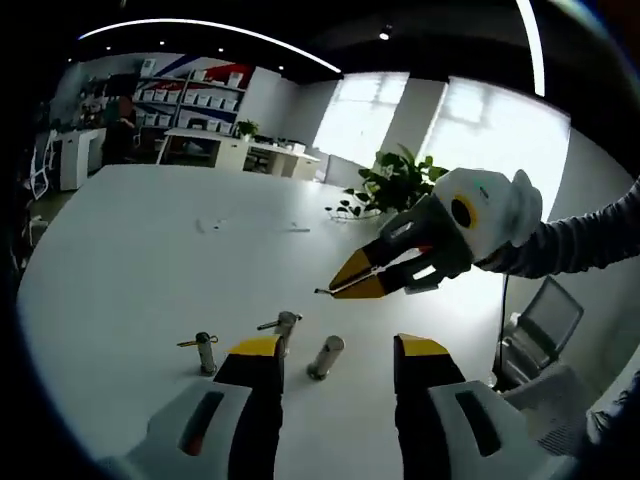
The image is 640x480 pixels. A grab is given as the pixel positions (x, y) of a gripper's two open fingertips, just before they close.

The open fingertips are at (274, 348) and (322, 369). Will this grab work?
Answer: No

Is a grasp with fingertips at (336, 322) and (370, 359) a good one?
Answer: No

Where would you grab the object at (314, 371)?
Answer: [[309, 347], [342, 367]]

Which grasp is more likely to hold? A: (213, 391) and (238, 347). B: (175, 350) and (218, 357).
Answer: B

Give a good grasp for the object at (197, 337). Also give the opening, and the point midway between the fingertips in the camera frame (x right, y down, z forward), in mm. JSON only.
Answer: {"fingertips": [[196, 379], [218, 335]], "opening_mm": 58, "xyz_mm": [-119, 105, 153]}

